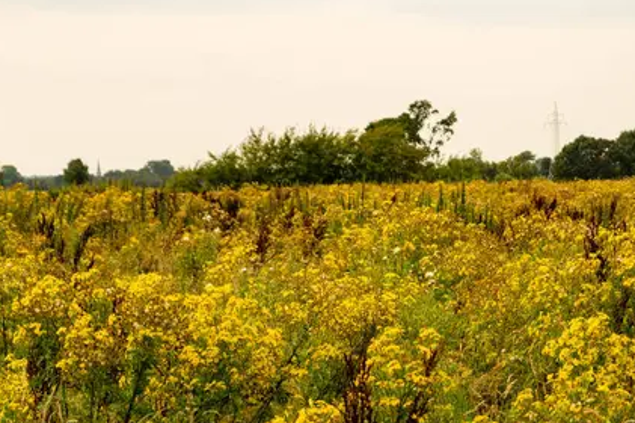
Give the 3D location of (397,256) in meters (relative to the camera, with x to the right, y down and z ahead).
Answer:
(0.93, 0.52, 9.12)

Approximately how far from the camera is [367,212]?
12765mm

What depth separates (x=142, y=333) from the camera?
13.5ft

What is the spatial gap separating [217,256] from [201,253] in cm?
42

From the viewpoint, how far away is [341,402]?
15.1ft

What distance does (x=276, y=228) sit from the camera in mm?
11187

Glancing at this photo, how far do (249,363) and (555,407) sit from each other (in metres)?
1.67

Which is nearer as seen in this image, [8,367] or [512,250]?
[8,367]

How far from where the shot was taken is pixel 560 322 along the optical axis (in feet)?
18.5

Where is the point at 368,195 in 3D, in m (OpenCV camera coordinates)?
(0.98, -0.30, 15.06)

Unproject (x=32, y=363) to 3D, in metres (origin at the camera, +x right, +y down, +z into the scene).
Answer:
(-1.69, 0.90, 4.68)

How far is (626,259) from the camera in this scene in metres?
5.96

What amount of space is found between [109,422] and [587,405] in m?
2.61

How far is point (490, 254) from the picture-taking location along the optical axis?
8.56 metres

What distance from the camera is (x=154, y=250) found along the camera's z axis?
10206mm

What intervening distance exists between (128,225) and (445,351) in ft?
26.0

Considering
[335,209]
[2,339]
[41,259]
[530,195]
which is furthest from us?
[530,195]

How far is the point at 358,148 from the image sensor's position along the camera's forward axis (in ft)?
82.1

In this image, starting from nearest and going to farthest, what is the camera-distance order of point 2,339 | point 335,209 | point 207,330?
point 207,330, point 2,339, point 335,209

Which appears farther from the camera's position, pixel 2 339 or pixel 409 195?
pixel 409 195

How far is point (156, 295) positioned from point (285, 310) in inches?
38.6

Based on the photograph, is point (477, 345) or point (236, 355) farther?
point (477, 345)

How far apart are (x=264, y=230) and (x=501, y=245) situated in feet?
10.5
